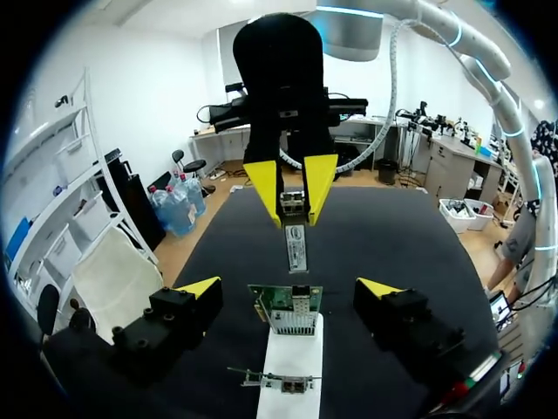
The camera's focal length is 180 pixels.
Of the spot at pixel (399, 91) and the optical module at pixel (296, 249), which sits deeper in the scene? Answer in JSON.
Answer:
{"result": "spot at pixel (399, 91)"}
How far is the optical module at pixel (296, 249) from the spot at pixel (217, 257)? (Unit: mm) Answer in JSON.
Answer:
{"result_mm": 307}
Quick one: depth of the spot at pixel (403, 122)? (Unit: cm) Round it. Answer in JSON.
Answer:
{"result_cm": 187}
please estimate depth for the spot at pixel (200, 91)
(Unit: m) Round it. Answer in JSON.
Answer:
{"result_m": 2.23}
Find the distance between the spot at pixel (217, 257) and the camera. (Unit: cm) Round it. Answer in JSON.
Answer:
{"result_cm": 38}
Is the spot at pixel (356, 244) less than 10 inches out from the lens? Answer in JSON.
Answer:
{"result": false}
